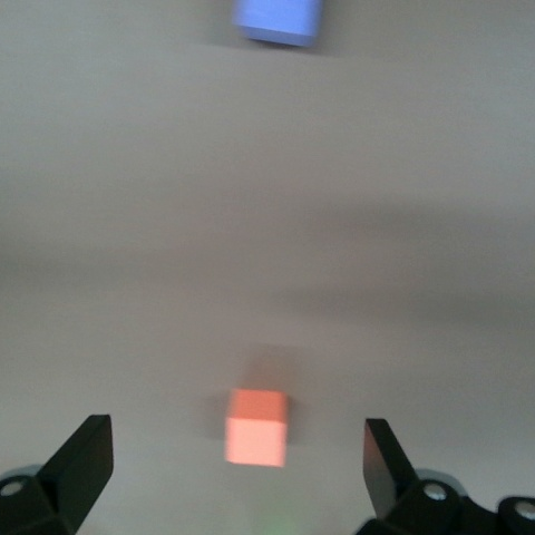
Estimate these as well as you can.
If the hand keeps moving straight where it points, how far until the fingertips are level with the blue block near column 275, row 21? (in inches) About 8.6 inches
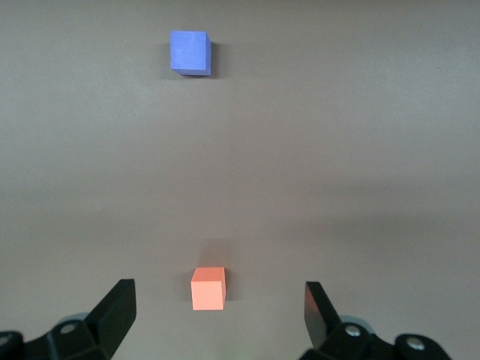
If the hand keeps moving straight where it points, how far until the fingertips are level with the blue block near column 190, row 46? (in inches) About 13.6 inches
